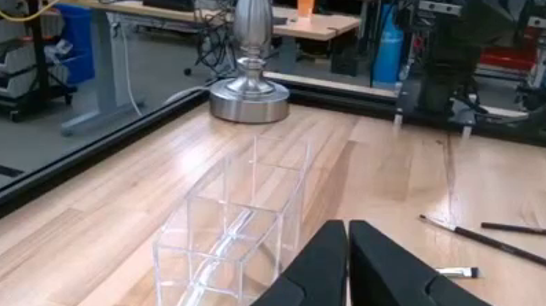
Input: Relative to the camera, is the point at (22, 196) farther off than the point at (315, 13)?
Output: No
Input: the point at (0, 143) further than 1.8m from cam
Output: Yes
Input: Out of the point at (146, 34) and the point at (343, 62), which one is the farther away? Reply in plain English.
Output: Farther: the point at (146, 34)
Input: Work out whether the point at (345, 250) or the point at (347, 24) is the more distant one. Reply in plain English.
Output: The point at (347, 24) is further.
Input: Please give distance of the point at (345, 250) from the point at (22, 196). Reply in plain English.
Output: 0.42m or so.
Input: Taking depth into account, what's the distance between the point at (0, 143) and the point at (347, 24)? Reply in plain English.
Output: I'd say 1.99m.
